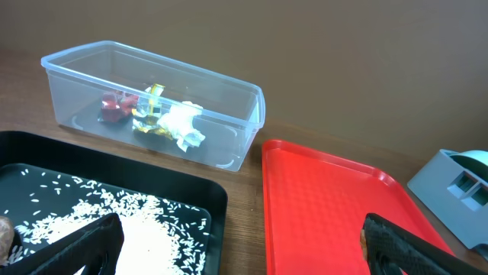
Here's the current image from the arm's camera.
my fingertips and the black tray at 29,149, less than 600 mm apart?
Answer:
yes
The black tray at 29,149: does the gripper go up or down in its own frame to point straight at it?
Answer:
down
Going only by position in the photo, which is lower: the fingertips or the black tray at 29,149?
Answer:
the fingertips
